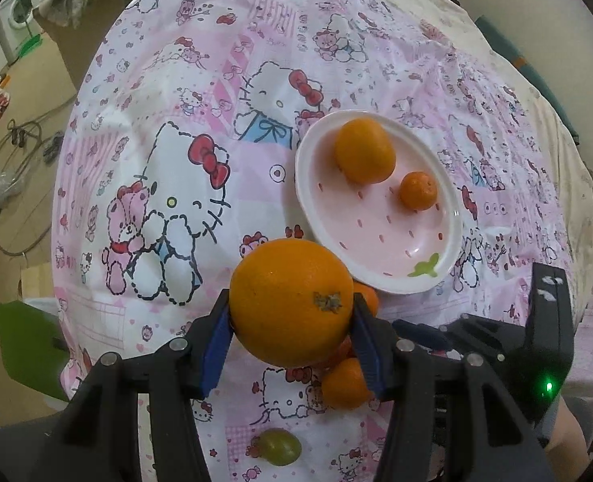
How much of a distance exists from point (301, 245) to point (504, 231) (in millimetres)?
371

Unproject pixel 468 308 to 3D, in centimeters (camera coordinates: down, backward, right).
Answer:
(7.8, -22.8, 19.7)

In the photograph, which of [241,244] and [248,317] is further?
[241,244]

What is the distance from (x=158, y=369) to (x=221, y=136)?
18.8cm

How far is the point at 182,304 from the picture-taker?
155mm

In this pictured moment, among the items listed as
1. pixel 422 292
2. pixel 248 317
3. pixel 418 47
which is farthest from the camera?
pixel 418 47

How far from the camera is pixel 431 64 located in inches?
13.97

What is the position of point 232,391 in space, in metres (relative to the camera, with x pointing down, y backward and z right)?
(0.107, -0.148, -0.044)

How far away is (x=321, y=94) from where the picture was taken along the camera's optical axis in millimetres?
254

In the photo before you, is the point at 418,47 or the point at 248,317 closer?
the point at 248,317

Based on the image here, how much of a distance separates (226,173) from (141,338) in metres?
0.138

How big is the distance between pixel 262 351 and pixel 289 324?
0.020 m

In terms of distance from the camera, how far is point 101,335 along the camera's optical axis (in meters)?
0.126

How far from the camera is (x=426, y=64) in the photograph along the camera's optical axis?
0.350m

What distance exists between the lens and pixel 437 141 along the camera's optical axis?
0.295 m

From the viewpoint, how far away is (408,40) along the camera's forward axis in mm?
343

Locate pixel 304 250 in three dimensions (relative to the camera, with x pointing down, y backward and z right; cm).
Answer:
(0.4, -10.7, 0.3)

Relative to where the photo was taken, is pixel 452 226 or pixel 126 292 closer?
pixel 126 292

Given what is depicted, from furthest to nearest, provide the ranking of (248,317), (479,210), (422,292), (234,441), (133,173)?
(479,210), (422,292), (133,173), (234,441), (248,317)

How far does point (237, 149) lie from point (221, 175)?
0.034 meters

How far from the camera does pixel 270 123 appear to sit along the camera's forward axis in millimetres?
223

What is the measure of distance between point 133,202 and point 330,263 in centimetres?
14.7

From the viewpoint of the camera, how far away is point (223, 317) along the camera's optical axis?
0.095m
